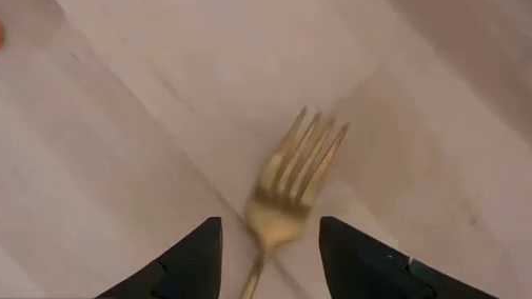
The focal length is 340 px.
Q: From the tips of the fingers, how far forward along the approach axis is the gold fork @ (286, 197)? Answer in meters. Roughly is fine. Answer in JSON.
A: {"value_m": 0.04}
